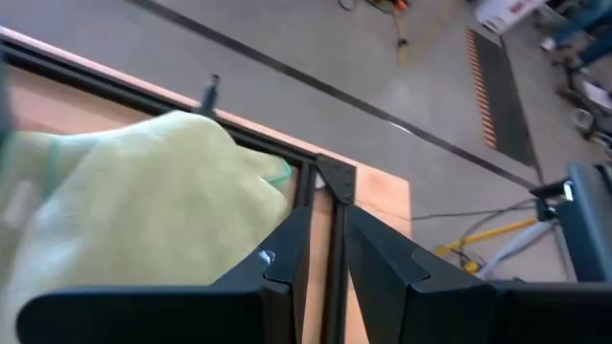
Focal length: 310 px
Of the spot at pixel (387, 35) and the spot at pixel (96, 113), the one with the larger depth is the spot at pixel (387, 35).
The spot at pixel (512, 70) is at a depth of 3056 mm.
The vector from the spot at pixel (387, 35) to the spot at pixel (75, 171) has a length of 2489 mm.
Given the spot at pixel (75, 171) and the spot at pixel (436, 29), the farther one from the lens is the spot at pixel (436, 29).
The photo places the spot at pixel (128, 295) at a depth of 33 mm.
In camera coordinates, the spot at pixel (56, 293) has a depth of 33 mm.
